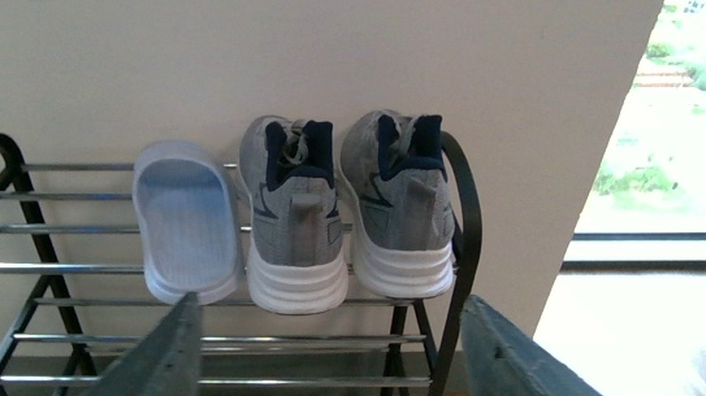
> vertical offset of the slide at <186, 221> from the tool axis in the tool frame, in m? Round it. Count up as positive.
-0.20
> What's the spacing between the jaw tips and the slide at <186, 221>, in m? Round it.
0.40
